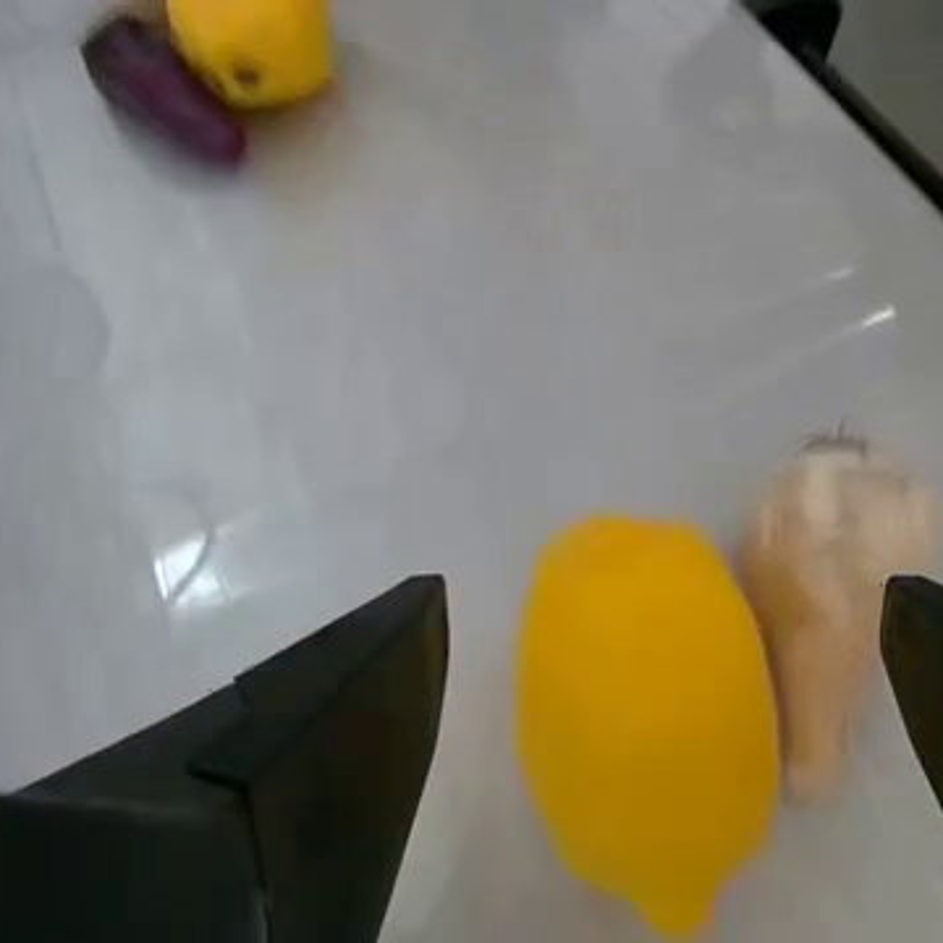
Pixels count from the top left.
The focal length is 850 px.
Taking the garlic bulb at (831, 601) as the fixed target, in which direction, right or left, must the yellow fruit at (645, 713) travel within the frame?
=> right
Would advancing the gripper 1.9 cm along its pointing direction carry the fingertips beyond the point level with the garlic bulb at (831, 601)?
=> no
